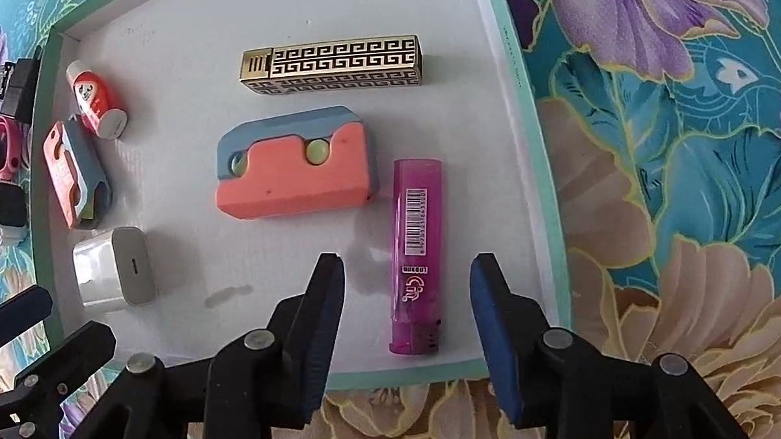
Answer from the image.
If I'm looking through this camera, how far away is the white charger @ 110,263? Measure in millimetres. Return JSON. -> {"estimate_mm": 156}
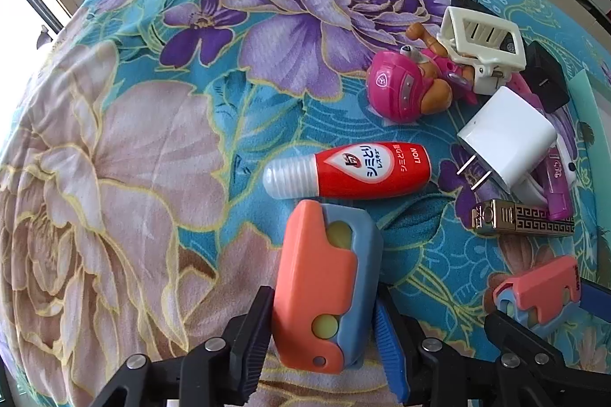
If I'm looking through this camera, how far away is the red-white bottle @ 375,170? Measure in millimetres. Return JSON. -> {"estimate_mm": 114}
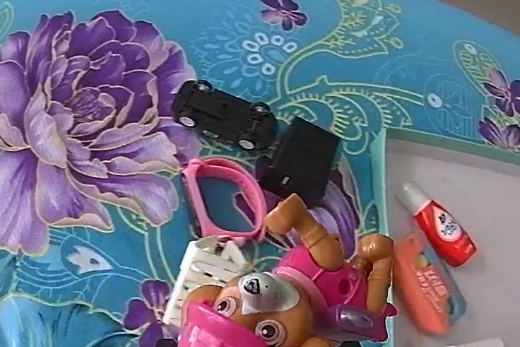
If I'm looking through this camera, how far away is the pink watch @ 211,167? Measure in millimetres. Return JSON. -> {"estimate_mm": 287}
